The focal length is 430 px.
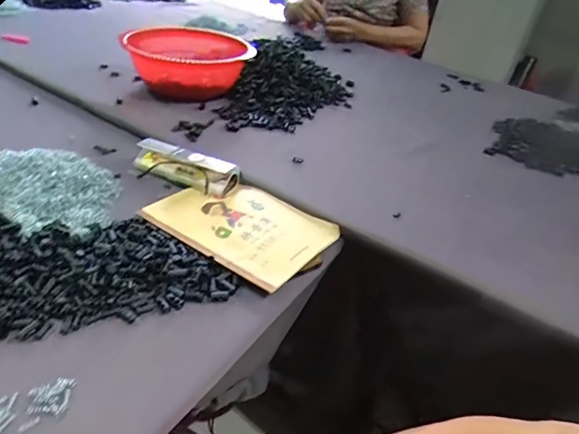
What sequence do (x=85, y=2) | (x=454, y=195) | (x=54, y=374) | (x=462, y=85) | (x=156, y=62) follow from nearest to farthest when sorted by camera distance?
(x=54, y=374)
(x=156, y=62)
(x=454, y=195)
(x=462, y=85)
(x=85, y=2)

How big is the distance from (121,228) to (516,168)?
2.234ft

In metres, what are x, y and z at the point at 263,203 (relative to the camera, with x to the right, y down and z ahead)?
(-0.034, -0.018, 0.564)

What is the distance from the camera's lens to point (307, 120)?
2.640 feet

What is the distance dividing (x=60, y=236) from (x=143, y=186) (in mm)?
170

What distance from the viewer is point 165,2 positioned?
1583 millimetres

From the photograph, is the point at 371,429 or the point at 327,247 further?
the point at 371,429

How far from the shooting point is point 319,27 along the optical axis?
4.425ft

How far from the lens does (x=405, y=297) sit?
59.2cm

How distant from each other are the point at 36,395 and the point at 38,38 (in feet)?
3.31

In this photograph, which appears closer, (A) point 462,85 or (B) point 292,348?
(B) point 292,348

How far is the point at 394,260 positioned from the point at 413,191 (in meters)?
0.34

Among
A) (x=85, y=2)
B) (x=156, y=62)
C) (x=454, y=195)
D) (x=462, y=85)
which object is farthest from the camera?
(x=85, y=2)

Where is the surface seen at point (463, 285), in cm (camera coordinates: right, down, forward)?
(19.0, 7.5, 46.5)

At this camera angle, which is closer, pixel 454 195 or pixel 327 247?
pixel 327 247

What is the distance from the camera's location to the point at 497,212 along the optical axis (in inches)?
32.70

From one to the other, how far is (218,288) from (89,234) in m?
0.16

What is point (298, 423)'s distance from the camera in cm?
83.9

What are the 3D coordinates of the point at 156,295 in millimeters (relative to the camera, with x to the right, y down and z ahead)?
(-133, 78, 424)

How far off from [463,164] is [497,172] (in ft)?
0.21

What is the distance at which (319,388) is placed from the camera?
81.3cm

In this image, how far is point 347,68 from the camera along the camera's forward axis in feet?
4.34

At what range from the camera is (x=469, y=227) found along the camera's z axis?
850 millimetres
